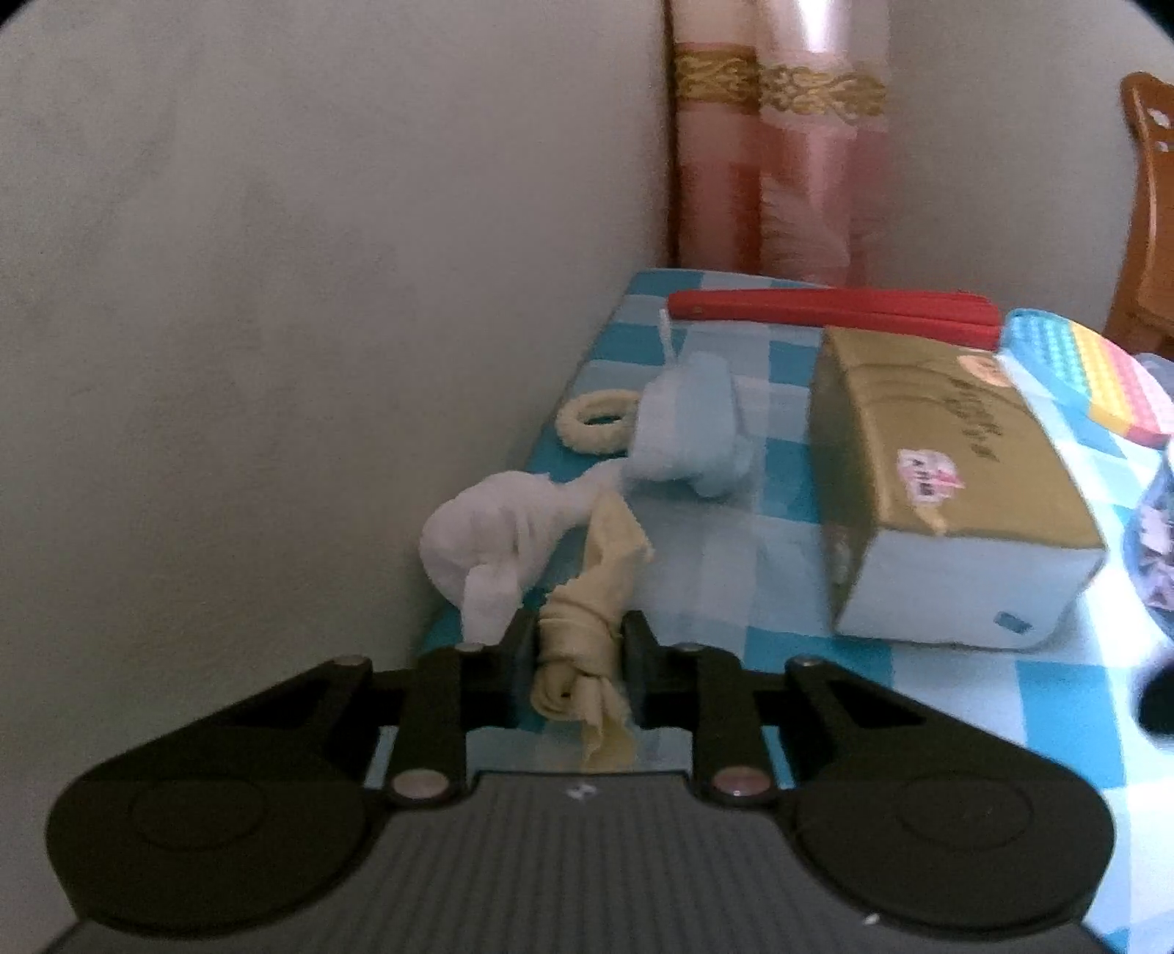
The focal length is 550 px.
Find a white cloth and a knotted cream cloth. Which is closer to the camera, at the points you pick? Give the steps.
White cloth: at (486, 544), depth ~ 17.3 cm
Knotted cream cloth: at (577, 674), depth ~ 13.9 cm
Comparison: 13.9 < 17.3
Answer: knotted cream cloth
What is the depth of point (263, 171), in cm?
8.6
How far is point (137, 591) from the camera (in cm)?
7.7
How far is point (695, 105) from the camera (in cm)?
44.8
